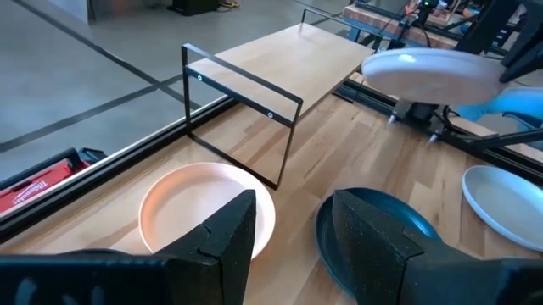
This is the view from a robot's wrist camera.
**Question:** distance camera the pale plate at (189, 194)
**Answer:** About 42.8 cm

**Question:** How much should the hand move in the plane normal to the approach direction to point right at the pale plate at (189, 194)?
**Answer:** 14.2 cm to the left, 14.9 cm down

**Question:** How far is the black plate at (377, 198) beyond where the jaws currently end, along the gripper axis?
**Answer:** About 31.3 cm

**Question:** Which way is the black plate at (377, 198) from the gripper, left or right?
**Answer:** Right

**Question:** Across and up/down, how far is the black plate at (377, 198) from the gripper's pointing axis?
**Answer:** 16.5 cm to the right, 17.2 cm down

